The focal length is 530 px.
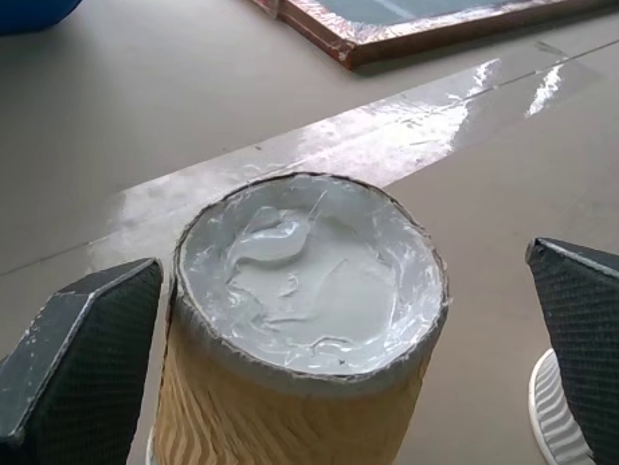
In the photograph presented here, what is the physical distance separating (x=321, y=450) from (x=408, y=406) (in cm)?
2.1

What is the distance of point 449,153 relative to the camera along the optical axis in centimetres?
27.9

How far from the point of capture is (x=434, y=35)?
14.27 inches

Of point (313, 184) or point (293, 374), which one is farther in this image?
point (313, 184)

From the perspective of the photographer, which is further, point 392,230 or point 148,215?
point 148,215

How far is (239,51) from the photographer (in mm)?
327

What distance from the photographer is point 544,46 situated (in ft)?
1.332

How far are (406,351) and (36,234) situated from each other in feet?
0.530

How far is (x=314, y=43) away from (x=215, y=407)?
0.975 feet

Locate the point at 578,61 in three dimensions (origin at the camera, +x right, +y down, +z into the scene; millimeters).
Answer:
(200, -128, 397)

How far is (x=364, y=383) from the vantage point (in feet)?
0.278

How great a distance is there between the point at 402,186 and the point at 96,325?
0.197 meters

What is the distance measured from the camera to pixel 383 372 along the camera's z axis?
86 millimetres

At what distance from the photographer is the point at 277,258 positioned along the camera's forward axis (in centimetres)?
9.9

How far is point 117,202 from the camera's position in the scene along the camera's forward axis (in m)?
0.216

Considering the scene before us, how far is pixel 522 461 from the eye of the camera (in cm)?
16.3

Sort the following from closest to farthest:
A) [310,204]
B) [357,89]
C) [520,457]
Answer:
[310,204] → [520,457] → [357,89]

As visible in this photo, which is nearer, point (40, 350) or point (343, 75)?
point (40, 350)

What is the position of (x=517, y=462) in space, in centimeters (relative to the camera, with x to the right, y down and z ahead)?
(6.4, 7.2, 16.2)

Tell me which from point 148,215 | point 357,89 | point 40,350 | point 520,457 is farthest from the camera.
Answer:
point 357,89

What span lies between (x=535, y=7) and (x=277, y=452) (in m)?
0.433

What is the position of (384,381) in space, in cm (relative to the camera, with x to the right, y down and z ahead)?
(1.2, 2.5, 8.7)

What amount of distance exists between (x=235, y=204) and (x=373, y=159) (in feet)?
0.559
